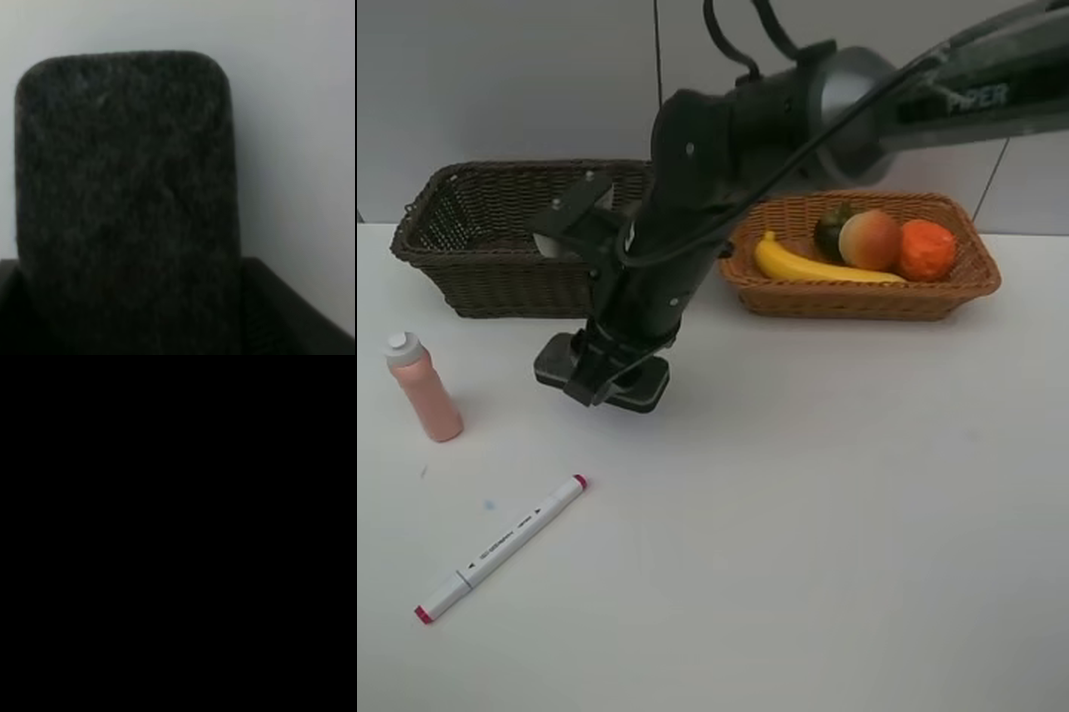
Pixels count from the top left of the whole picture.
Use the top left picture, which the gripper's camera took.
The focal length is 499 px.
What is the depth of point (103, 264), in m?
0.11
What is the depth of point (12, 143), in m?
0.15
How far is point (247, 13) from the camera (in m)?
0.14
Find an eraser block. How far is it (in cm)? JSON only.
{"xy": [124, 172], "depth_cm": 11.0}
